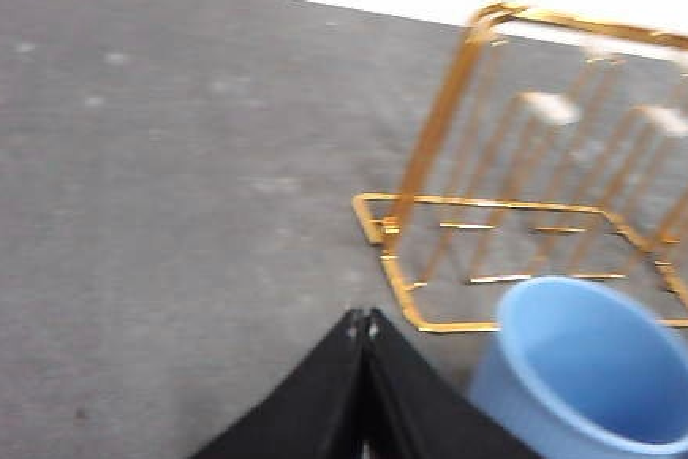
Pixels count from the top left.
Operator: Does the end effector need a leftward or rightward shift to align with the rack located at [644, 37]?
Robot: Right.
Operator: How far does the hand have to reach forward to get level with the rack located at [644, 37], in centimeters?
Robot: 28.9 centimeters.
